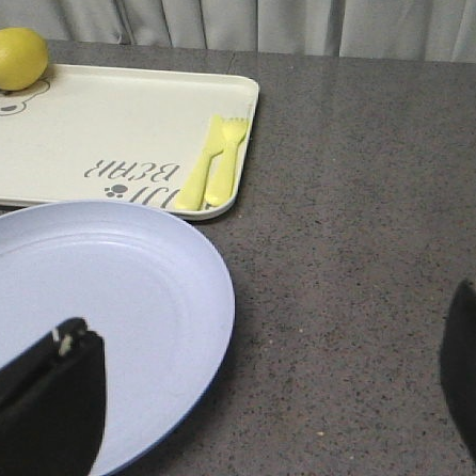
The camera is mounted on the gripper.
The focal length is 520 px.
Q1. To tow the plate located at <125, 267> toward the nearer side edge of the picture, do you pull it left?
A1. yes

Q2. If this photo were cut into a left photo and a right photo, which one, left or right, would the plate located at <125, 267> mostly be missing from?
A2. right

